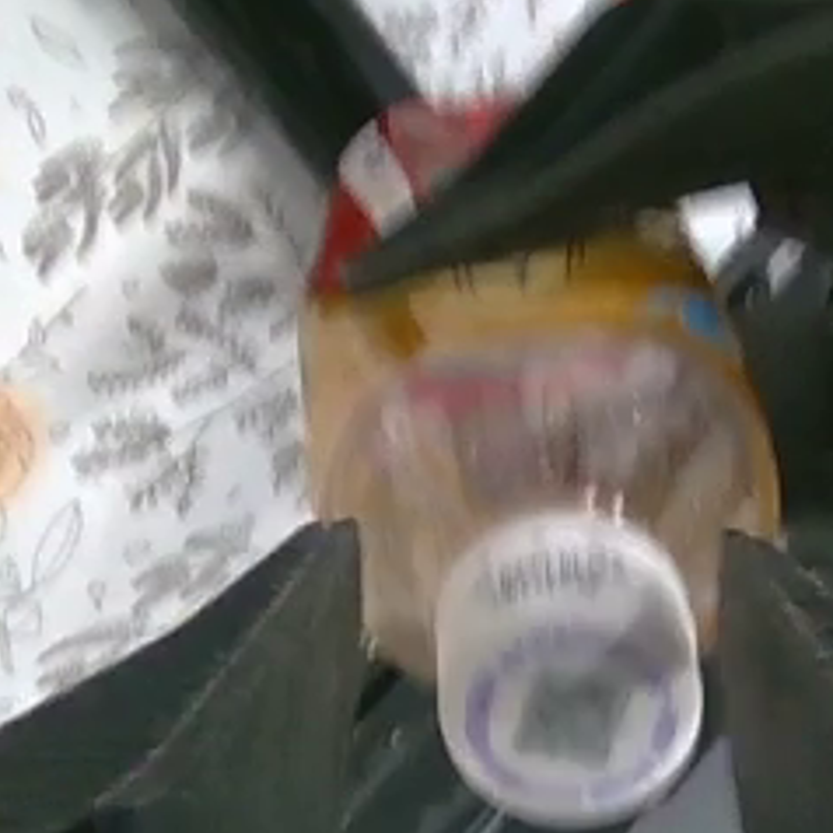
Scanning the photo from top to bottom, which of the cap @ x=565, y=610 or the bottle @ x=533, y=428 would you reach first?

the bottle

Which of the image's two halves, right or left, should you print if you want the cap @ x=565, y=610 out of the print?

left

